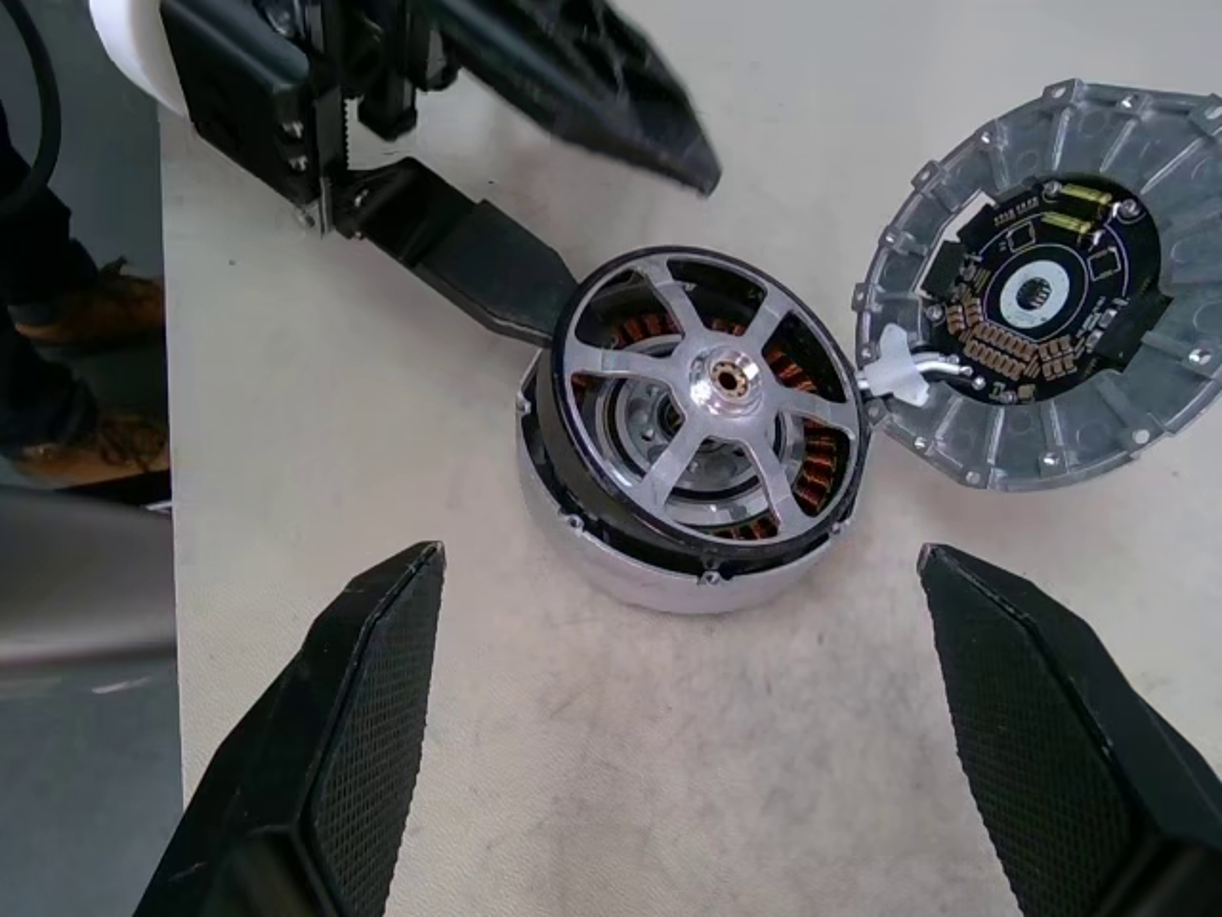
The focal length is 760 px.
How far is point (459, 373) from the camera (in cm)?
21.7
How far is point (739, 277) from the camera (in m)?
0.19
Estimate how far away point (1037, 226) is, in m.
0.17
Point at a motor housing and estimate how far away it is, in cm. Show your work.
Location: (650, 570)
Edges: (603, 591), (784, 287)
Apparent span = √((784 - 603)² + (591 - 287)²) = 354 px
True span ≈ 8.8 cm
Depth = focal length × true span / apparent span = 760 × 8.8 / 354 = 18.9 cm
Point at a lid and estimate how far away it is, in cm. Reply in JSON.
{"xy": [1051, 316], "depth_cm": 16.2}
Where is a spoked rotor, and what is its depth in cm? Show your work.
Location: (711, 409)
Edges: (544, 349), (847, 527)
Apparent span = √((847 - 544)² + (527 - 349)²) = 351 px
True span ≈ 8.3 cm
Depth = focal length × true span / apparent span = 760 × 8.3 / 351 = 18.0 cm
